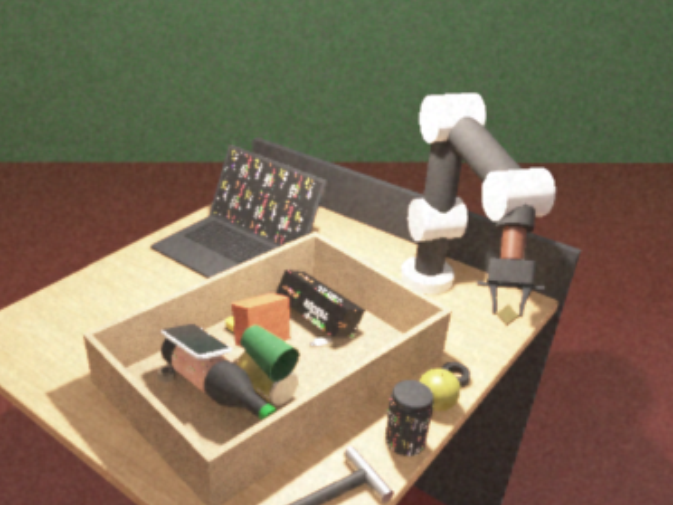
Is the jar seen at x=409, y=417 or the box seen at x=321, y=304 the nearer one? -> The jar is nearer.
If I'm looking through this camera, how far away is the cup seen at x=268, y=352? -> I'd estimate 1.2 m.
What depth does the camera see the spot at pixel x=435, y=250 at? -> 1.6 m, roughly.
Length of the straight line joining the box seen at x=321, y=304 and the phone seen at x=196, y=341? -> The distance is about 0.3 m.
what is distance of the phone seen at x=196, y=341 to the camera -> Estimated at 1.3 m.
